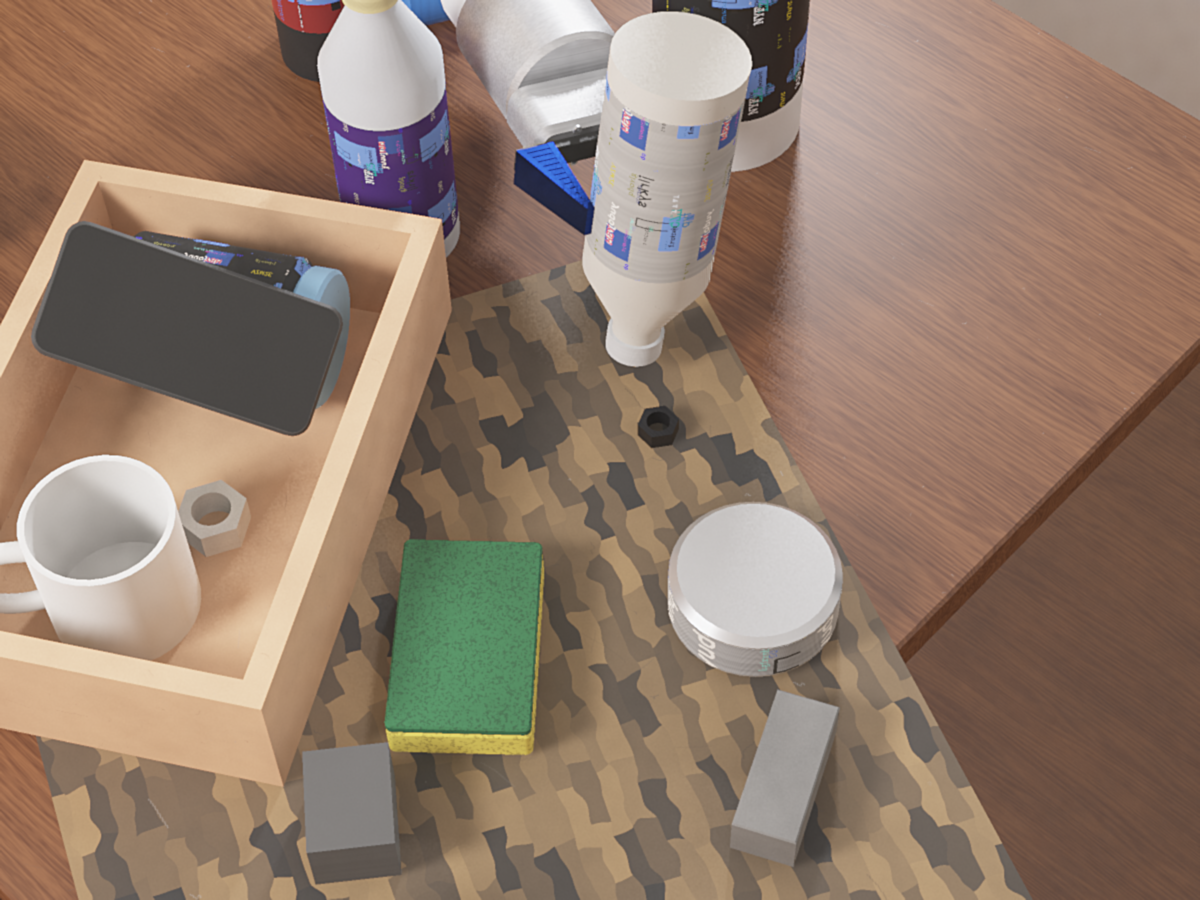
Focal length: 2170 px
Question: Relative to the camera, is the nut at (661,418) nearer than the block at (351,813)? Return a boolean.
Answer: False

Question: Tell me if the spot at pixel (335,766) is beyond 220 centimetres from the camera. Return a boolean.
Answer: False

Question: How far would I have to move to get from the bottle at (662,172) to the nut at (661,418) in a straight line (centimetres)? Digits only.
Answer: 16.8

Question: Can you tell how far the bottle at (662,172) is from the camera (centimetres)? Digits only.
Answer: 102.9

Question: Is distance camera to the spot at pixel (141,334) smaller than 200 centimetres? Return a boolean.
Answer: True

Question: In this image, is the spot at pixel (375,513) over 51 centimetres away from the camera? Return a boolean.
Answer: True

Question: how far away is the spot at pixel (539,104) from the camera in this shot
Measure in centimetres. Digits only.
Answer: 111.4

